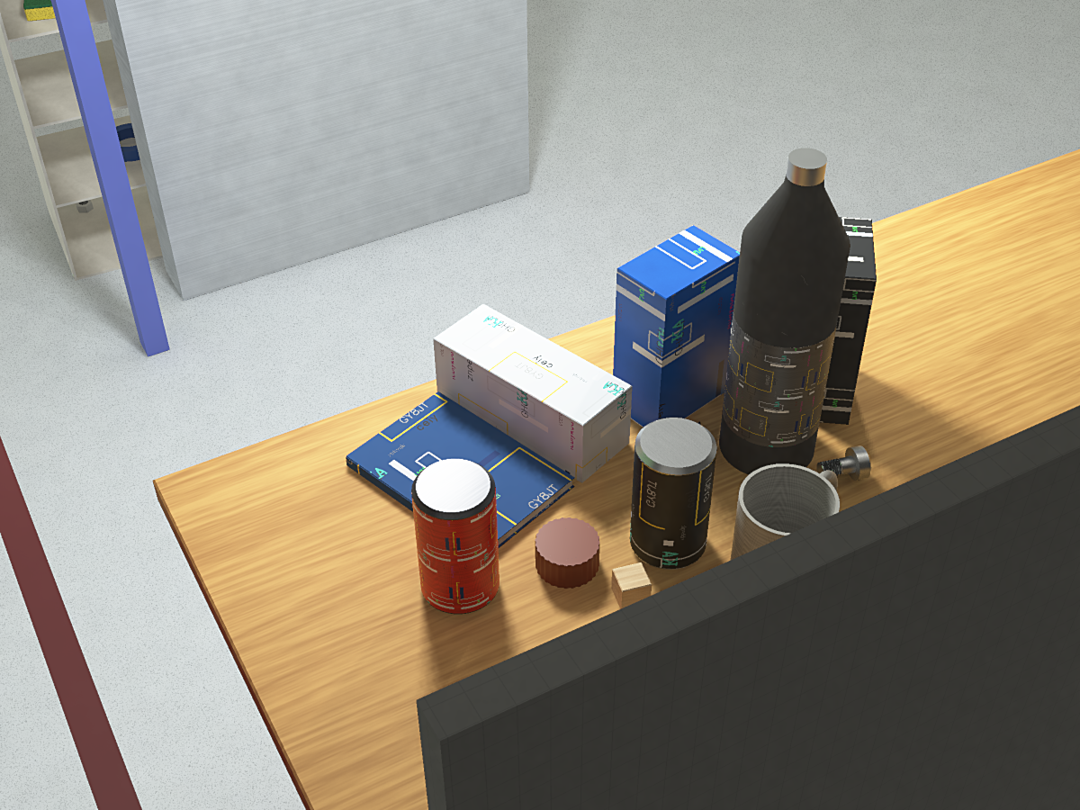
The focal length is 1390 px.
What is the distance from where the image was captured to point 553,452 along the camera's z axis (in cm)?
126.3

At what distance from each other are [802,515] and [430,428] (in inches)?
13.96

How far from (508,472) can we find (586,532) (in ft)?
0.37

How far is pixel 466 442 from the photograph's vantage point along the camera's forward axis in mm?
1283

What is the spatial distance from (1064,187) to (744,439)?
62.4 cm

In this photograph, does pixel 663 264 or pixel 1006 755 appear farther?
pixel 663 264

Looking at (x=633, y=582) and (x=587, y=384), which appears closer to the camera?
(x=633, y=582)

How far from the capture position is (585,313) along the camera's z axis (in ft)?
9.29

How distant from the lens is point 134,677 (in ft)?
7.12

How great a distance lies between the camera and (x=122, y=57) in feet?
8.34

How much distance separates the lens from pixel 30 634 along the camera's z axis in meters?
2.23

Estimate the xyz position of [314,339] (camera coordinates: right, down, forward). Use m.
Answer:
(-0.449, -0.130, 2.776)

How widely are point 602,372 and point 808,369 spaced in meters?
0.19

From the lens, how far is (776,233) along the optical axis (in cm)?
110.5

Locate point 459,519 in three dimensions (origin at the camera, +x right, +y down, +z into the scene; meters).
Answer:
(-0.062, 0.088, 1.069)

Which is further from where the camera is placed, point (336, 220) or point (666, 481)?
point (336, 220)

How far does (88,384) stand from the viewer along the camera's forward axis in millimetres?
2681
